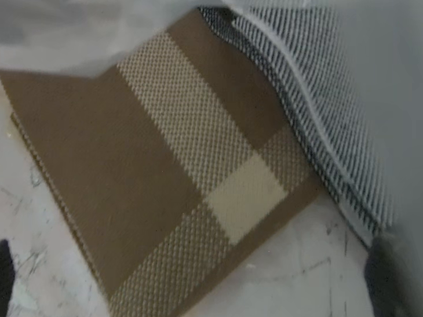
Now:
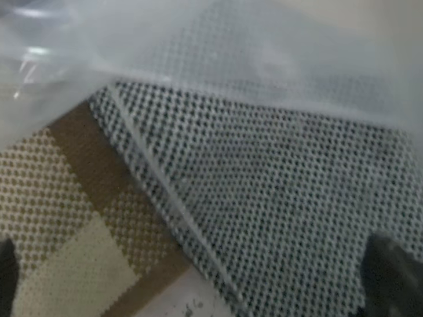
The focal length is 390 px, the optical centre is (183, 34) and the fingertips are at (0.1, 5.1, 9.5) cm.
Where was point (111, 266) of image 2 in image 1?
[268, 184]
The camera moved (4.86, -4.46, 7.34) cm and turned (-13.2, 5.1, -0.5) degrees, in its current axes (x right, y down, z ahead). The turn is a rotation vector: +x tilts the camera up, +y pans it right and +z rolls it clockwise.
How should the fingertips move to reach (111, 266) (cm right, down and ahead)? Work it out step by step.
Match in image 1: (268, 184)
Lens distortion: small
Without the rotation = (268, 184) rotated by (13.2, -5.1, 0.5) degrees = (227, 87)
Shift in y = 87 - 266 = -179 px
Pixels from centre = 87 - 34 = 53 px
Depth = (focal length * move down - pixels from centre * move ahead) / shift = (390 * (-4.46) - 53 * 7.34) / (-179) = (-1739.4 - 389.02) / (-179) = -2128.42 / (-179) = 11.9 cm
Right of the camera ≈ -2.2 cm
Down from the camera ≈ 6.6 cm
Offset = (right, down, depth) - fingertips = (-2.2, 6.6, 11.9) - (0.1, 5.1, 9.5) = (-2.3, 1.5, 2.4) cm
Between the fingers? no
